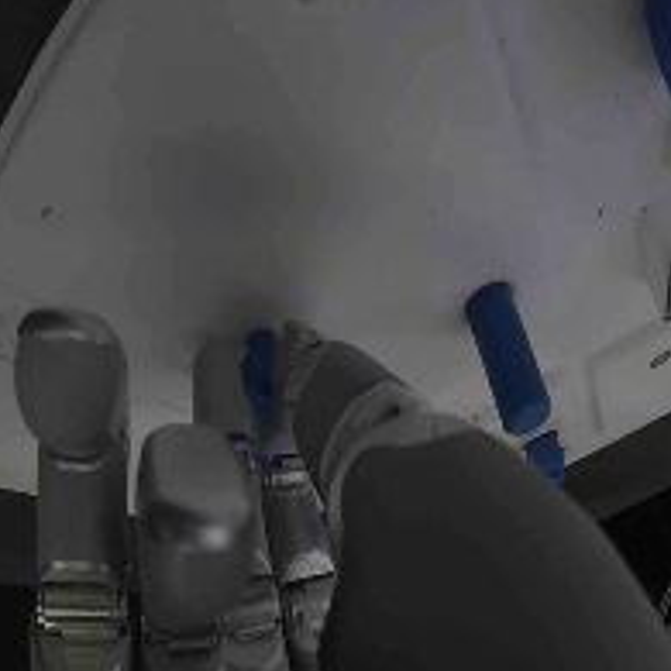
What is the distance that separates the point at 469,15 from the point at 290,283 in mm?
67

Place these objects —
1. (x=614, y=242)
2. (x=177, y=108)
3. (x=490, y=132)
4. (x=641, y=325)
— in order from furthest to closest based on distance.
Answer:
(x=641, y=325)
(x=614, y=242)
(x=490, y=132)
(x=177, y=108)

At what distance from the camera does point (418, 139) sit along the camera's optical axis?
100 millimetres

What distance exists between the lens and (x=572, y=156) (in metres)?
0.12

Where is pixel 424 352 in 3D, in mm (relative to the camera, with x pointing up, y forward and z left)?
(-4, 163, -31)

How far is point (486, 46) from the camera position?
0.09 m

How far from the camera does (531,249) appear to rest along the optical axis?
0.435 ft

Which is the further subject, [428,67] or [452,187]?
[452,187]

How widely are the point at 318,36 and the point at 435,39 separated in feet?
0.07

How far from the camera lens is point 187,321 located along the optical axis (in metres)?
0.12

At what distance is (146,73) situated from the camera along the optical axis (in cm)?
7.5

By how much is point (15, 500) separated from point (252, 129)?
0.19 m

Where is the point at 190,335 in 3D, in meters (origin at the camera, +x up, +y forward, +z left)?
(0.001, 0.127, 0.040)

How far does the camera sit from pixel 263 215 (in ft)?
0.34

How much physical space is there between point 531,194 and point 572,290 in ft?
0.23

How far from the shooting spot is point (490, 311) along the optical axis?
0.452ft

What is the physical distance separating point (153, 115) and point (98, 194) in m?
0.02

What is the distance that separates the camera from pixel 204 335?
5.10 inches

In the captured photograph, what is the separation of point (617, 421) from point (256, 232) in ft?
0.95

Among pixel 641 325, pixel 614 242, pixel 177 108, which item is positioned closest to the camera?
pixel 177 108

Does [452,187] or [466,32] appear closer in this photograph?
[466,32]

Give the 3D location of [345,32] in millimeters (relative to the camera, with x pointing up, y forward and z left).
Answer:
(44, 80, -1)

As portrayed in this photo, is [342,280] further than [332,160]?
Yes
